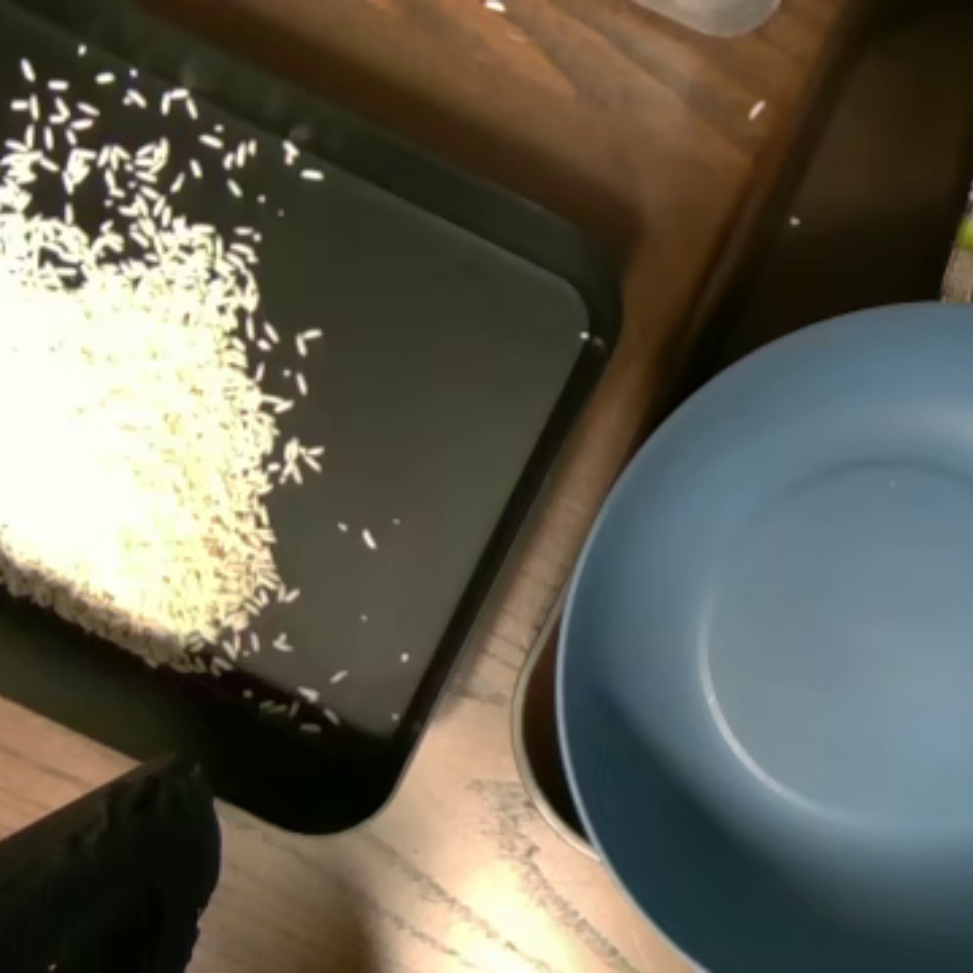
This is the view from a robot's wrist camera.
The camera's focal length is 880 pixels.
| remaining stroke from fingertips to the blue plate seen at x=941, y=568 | 167 mm. |
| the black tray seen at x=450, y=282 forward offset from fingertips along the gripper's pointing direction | 203 mm. |
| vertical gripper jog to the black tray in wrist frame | Up 10 mm. |
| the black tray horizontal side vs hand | Left. |
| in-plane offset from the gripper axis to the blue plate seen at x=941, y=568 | Right 103 mm, then down 72 mm. |
